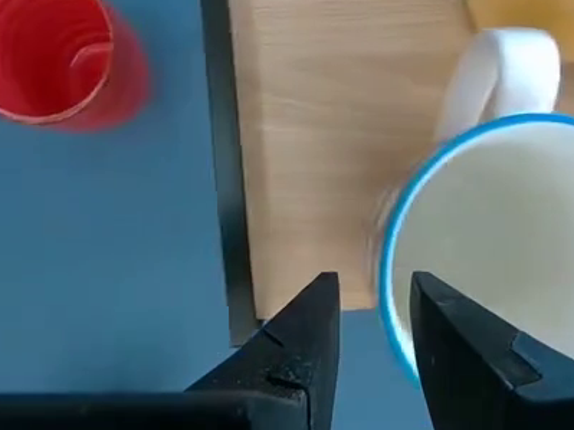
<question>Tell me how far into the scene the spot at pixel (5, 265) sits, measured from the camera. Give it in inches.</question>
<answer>Looks like 15.0 inches.</answer>
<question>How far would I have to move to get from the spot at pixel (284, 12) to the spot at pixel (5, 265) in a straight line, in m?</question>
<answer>Best guess: 0.299 metres.</answer>
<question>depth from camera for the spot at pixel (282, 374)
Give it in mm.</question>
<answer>Approximately 61 millimetres.</answer>
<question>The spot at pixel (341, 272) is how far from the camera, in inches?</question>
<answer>The depth is 8.8 inches.</answer>
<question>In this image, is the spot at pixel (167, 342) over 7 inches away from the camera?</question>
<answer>yes</answer>
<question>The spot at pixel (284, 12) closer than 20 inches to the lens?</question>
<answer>yes</answer>
